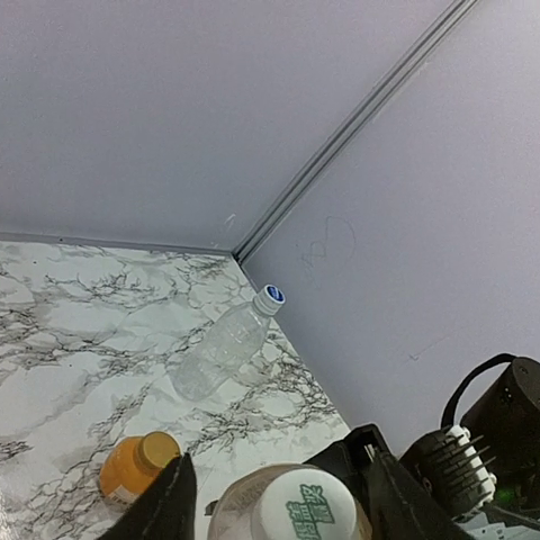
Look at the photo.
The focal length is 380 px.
Distance of the white cap @ (269, 298) relative to the tall bottle @ (234, 338)? -> 66 millimeters
How wide is the tall bottle @ (234, 338) from the gripper's point of view? -> 63 millimeters
From where this photo was taken, how far away is the tall bottle @ (234, 338)? -> 454 millimeters
Depth-wise, the white cap @ (269, 298) or the orange juice bottle @ (136, 460): which comes first? -> the orange juice bottle
